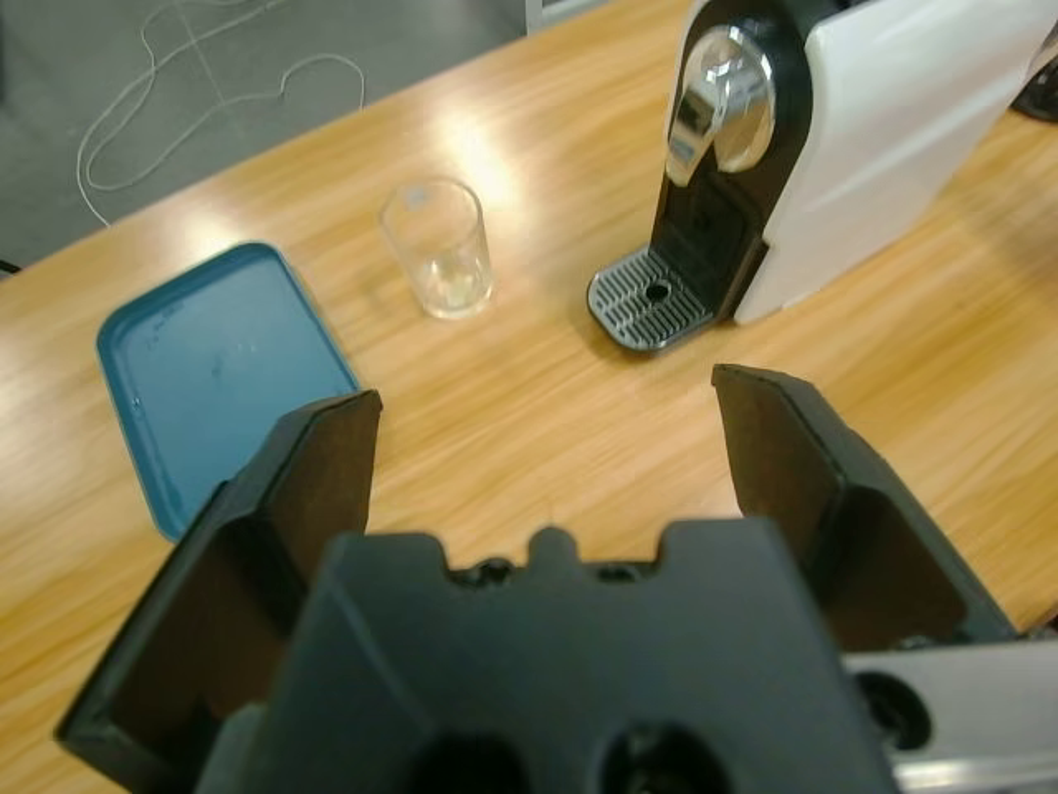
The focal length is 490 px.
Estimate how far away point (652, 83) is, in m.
0.498
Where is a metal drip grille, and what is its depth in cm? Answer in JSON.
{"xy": [640, 298], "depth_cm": 37.9}
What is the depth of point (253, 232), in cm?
45.3
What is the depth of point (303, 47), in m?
1.742
